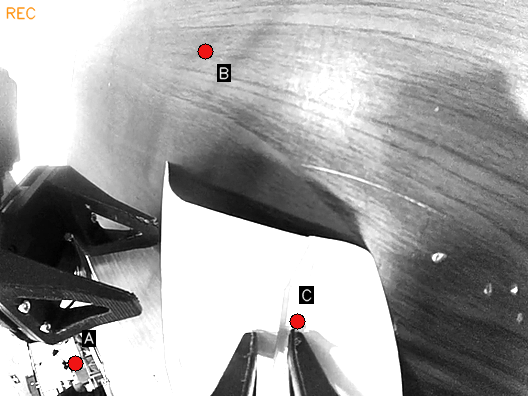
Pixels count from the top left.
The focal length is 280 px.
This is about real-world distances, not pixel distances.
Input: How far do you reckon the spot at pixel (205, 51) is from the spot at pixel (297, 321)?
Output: approx. 11.6 centimetres
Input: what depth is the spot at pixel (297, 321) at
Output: approx. 8.7 centimetres
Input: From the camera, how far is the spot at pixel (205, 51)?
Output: approx. 11.3 centimetres
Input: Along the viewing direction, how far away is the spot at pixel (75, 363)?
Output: approx. 255.9 centimetres
